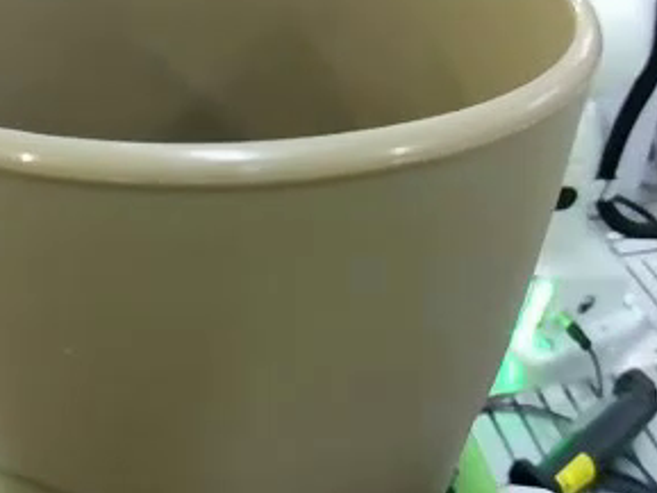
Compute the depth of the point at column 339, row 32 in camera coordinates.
115 millimeters.
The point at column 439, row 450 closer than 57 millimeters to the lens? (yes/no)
No.
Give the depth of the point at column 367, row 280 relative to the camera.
63 millimeters.
